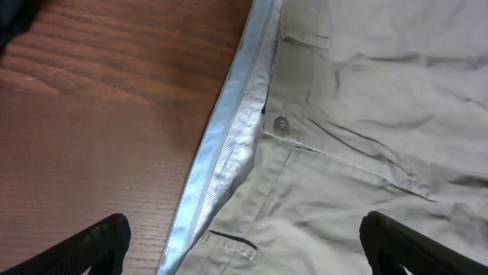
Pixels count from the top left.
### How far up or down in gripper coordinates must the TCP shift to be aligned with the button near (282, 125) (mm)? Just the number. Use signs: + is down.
+21

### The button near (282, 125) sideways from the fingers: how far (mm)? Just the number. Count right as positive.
+35

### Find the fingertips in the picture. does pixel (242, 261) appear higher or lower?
lower

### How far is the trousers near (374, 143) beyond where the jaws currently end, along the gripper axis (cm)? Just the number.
15.3

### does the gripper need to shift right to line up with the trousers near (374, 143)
yes

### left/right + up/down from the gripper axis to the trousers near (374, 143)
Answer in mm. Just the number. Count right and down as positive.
+132, +44

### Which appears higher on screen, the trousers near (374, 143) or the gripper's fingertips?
the trousers near (374, 143)

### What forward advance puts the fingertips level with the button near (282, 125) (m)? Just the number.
0.146

